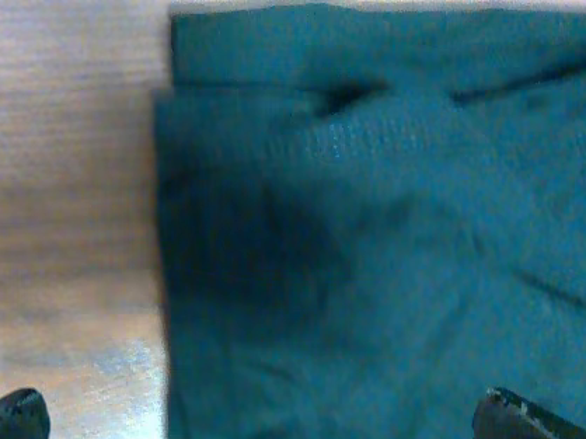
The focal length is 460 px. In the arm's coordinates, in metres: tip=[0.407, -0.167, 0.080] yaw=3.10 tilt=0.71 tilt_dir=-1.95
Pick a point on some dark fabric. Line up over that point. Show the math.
Dark fabric: at (433, 167)
Going straight down, the gripper lands at: (199, 383)
Offset right in the image ≈ 0.108 m
Offset up in the image ≈ 0.100 m
Image right, in the arm's axes = (cos(yaw), sin(yaw)) = (cos(3.10), sin(3.10)) = (-0.999, 0.042)
Image up, in the arm's axes = (-sin(yaw), cos(yaw)) = (-0.042, -0.999)
Move = offset right × image right + offset up × image up = 0.108 × (-0.999, 0.042) + 0.100 × (-0.042, -0.999) = (-0.112, -0.095) m
Target = tip + move = (0.407, -0.167) + (-0.112, -0.095) = (0.295, -0.262) m
Distance to move = √((-0.112)² + (-0.095)²) = 0.147 m
Lined up before moving (within 0.02 m)? 0.147 ≥ 0.02, so no
